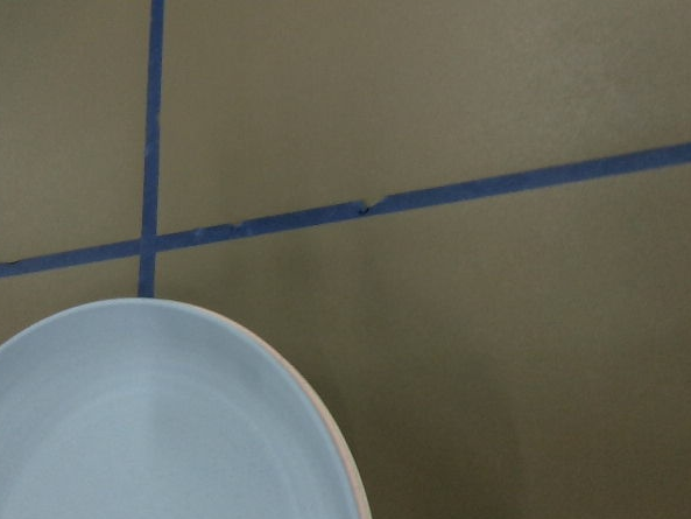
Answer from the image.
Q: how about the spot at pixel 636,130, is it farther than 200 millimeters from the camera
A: yep
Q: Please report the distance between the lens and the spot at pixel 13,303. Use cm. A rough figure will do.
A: 32 centimeters
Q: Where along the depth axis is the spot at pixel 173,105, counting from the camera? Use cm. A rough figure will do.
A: 33 centimeters
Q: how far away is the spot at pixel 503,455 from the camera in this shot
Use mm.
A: 234 millimeters
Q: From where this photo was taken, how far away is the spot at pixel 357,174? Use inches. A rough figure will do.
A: 11 inches
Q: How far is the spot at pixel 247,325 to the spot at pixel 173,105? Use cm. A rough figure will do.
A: 15 centimeters
